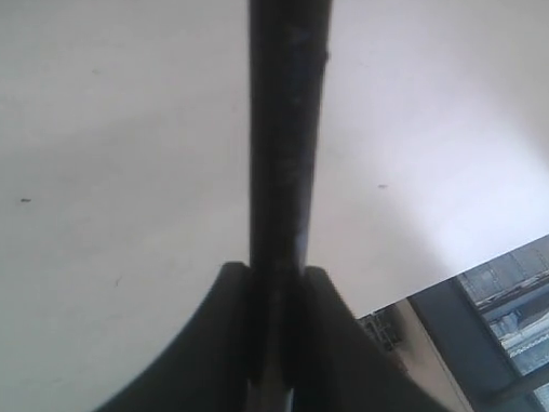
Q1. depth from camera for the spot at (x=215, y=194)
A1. The depth is 8.7 in.

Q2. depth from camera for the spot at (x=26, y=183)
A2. The depth is 6.7 in.

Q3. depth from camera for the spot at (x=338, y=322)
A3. The depth is 3.7 in.

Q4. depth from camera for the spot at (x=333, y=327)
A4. The depth is 3.6 in.

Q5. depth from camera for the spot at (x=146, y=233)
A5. The depth is 8.7 in.

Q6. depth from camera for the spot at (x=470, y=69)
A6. The depth is 9.2 in.

